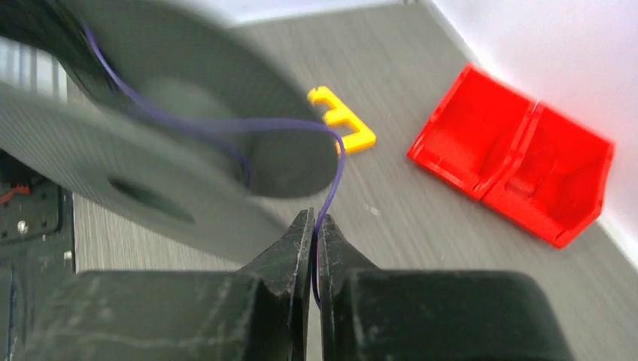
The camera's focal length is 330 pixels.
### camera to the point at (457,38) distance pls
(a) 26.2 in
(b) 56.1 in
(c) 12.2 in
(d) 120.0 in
a

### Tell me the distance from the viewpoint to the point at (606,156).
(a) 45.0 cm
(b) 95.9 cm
a

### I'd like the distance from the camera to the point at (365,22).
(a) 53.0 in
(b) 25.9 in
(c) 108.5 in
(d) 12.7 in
b

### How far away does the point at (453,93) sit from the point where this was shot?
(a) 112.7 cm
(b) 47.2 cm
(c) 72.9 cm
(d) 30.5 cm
b

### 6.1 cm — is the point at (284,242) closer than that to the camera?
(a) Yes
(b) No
b

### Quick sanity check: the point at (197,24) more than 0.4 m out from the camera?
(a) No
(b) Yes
a

